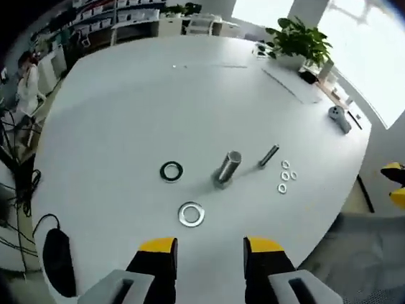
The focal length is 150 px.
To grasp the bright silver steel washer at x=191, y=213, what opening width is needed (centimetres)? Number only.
3.8

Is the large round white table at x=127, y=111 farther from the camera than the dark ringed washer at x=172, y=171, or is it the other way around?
large round white table

